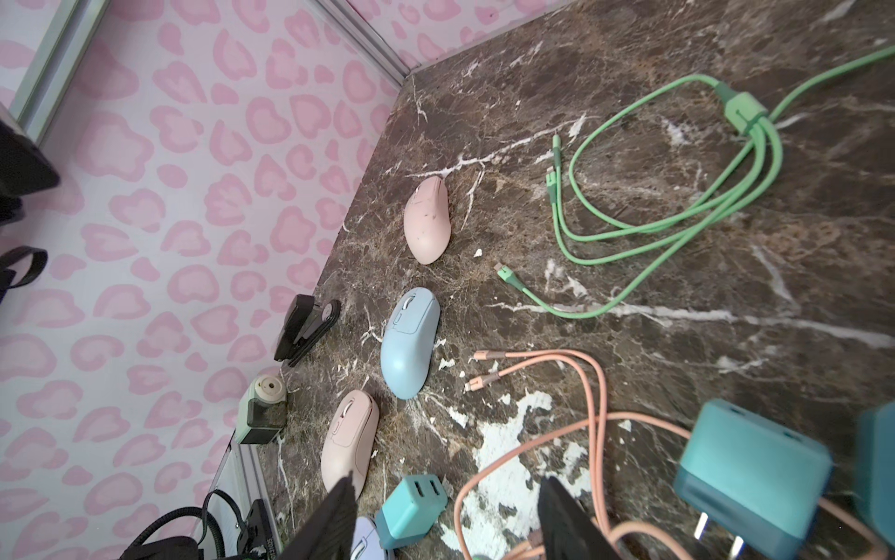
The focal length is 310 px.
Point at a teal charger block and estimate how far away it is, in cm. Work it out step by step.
Pixel: (753, 473)
Edge pixels: (728, 531), (775, 422)
Size in pixels = √((775 − 728)² + (531 − 422)²) = 119 px
Real size ≈ 5.0 cm
Distance from the camera = focal length × real size / size in pixels = 310 × 5.0 / 119 = 13.0 cm
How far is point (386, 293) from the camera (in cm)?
42.6
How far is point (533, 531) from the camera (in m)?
0.198
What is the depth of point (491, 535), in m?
0.229
